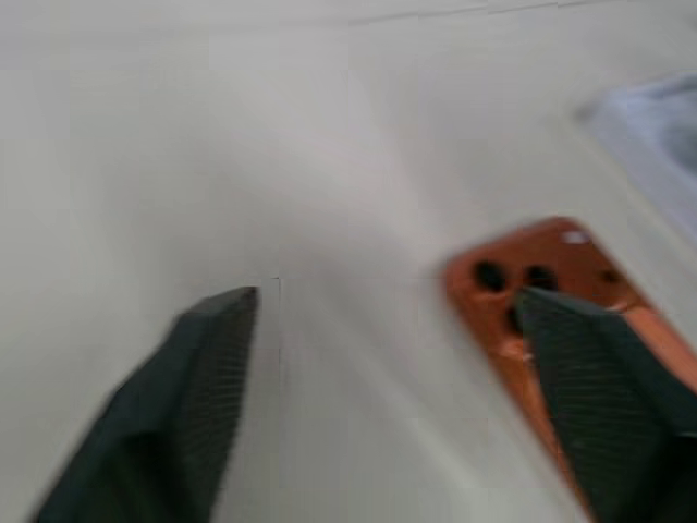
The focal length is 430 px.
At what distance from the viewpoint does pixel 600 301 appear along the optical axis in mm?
157

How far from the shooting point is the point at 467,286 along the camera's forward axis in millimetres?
152

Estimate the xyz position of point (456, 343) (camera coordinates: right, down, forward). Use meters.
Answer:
(0.038, 0.028, 0.151)

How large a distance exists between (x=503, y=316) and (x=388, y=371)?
0.04 metres

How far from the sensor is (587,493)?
0.07m

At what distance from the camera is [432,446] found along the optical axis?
5.03 inches

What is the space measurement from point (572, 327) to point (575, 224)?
0.11m

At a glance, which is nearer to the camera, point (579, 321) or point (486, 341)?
point (579, 321)

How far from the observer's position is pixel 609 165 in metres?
0.23

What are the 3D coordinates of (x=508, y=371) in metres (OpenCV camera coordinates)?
(0.052, 0.035, 0.140)

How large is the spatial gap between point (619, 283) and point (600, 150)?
0.11 metres

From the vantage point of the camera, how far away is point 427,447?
0.13 metres

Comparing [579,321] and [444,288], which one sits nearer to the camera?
[579,321]

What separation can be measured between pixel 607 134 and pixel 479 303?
16.7 cm

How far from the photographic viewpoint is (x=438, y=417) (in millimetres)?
134

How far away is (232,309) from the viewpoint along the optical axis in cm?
8.5

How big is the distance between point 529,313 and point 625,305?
0.293 ft

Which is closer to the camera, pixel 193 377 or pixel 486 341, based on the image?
pixel 193 377

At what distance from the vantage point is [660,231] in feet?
0.70

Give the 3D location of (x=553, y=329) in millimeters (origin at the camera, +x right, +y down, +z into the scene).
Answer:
(41, 13, 86)

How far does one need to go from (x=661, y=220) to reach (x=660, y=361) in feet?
0.63
